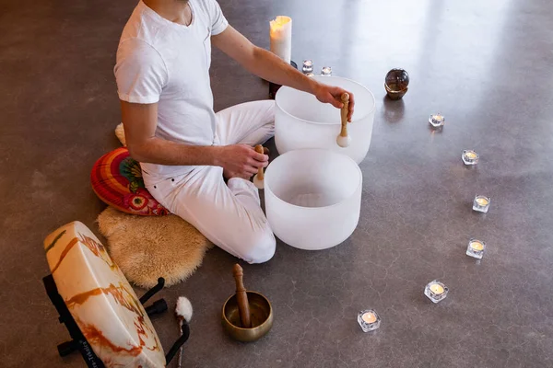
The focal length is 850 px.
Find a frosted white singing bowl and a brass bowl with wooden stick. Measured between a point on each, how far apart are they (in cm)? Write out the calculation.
Frosted white singing bowl: pixel (312, 198), depth ~ 273.6 cm
Brass bowl with wooden stick: pixel (246, 312), depth ~ 235.2 cm
Offset across the image ~ 37.0 cm
Depth offset = 273.6 - 235.2 = 38.4 cm
Distance = sqrt(offset across the image**2 + depth offset**2) = sqrt(37.0**2 + 38.4**2) = 53.3 cm
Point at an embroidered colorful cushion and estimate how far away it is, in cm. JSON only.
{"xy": [123, 184], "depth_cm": 273.8}
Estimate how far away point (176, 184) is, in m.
2.630
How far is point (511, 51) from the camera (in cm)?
365.5
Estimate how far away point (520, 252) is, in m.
2.594
